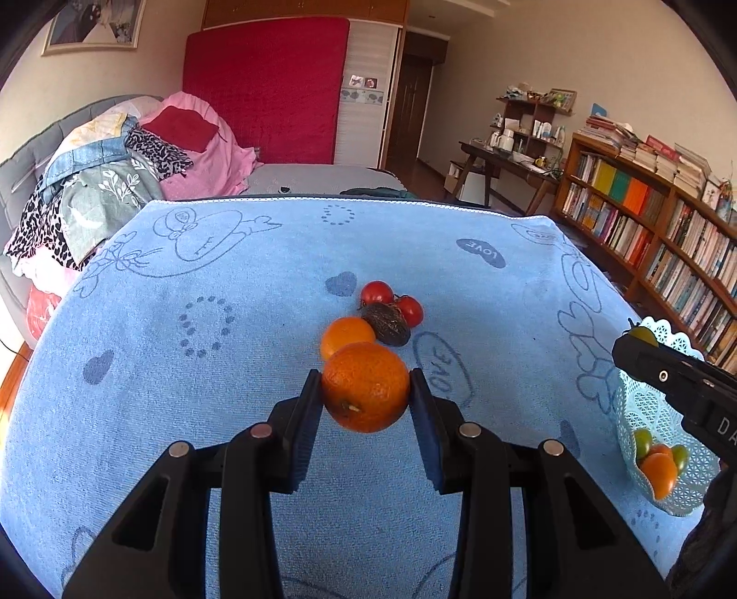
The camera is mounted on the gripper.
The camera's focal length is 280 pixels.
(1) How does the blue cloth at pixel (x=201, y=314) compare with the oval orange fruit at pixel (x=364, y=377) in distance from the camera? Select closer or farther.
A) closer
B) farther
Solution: B
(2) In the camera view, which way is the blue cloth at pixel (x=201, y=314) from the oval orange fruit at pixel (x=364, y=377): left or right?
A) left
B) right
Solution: A
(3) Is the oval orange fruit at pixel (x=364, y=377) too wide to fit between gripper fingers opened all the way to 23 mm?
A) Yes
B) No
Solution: A
